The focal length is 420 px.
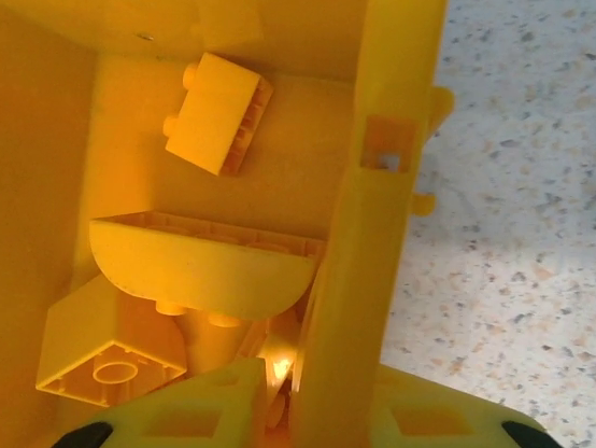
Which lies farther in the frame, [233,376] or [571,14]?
[571,14]

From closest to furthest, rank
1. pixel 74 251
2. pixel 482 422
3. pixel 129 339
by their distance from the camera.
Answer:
pixel 482 422, pixel 129 339, pixel 74 251

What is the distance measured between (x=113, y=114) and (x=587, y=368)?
0.552 ft

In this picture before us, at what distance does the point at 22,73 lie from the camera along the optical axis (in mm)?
113

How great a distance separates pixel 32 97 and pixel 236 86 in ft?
0.192

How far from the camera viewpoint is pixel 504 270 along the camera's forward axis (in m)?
0.127

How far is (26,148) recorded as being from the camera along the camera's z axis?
0.121 m

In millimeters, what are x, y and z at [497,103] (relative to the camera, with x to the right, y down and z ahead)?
(59, -35, 123)

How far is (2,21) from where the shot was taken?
0.338 feet

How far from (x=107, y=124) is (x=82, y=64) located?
2.0cm

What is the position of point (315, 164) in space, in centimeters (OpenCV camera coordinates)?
(0.5, -1.8, 12.6)

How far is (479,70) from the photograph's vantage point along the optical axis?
123 millimetres

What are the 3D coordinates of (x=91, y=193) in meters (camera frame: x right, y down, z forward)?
(-0.071, -0.011, 0.144)

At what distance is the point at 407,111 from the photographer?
0.165 ft

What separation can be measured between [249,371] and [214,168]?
59 millimetres

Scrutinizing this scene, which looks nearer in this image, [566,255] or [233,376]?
[233,376]

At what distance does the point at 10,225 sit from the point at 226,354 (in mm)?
75

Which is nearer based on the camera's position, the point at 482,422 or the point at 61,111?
the point at 482,422

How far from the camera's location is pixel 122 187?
0.143m

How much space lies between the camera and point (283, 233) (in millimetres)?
127

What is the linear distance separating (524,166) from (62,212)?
0.477 feet

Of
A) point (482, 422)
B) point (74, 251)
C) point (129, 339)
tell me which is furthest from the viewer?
point (74, 251)

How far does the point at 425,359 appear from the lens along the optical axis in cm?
13.4
